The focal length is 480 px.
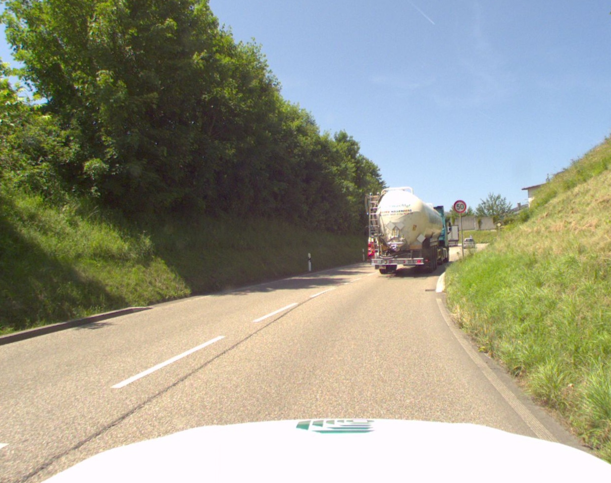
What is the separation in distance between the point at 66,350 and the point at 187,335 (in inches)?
72.3

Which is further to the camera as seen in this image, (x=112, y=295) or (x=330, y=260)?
(x=330, y=260)

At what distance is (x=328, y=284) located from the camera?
59.6 ft

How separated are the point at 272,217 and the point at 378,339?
26088 millimetres

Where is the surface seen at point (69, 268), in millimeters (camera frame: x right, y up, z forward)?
(-6058, -675, 12682)

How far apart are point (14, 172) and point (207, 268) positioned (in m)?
6.99

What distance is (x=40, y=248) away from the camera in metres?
12.7

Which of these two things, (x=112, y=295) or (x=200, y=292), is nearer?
(x=112, y=295)

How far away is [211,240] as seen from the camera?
2152cm

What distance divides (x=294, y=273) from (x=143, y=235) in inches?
420

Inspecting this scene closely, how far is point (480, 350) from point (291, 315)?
4684 mm

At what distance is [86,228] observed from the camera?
1511 cm

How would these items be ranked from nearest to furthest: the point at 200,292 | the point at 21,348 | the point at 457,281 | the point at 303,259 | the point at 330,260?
the point at 21,348
the point at 457,281
the point at 200,292
the point at 303,259
the point at 330,260

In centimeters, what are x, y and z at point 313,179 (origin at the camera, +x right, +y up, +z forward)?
(75, 526, 4101)

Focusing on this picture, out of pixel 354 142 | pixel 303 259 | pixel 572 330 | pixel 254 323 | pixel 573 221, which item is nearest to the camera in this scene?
pixel 572 330

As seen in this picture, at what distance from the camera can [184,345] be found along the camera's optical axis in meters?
7.48

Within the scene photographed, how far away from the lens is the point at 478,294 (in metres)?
9.36

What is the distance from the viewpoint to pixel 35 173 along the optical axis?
602 inches

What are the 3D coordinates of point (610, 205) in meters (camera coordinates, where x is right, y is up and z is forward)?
(5.84, 0.67, 8.88)

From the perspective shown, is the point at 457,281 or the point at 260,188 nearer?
the point at 457,281

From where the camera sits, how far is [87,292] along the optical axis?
12.2 m

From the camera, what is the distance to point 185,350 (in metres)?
7.19

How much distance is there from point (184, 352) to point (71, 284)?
661 centimetres
